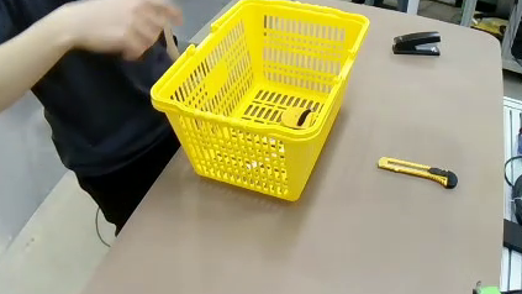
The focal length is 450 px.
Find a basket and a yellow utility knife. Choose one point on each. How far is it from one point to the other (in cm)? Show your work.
Basket: pixel (275, 56), depth ~ 87.6 cm
Yellow utility knife: pixel (439, 176), depth ~ 77.1 cm
Offset in the image plane ~ 38.3 cm
Depth offset = 87.6 - 77.1 = 10.5 cm
Straight-line distance = sqrt(offset in the image plane**2 + depth offset**2) = sqrt(38.3**2 + 10.5**2) = 39.7 cm
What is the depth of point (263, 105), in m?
0.885
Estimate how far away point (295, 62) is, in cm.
87.4
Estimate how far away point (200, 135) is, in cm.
64.1
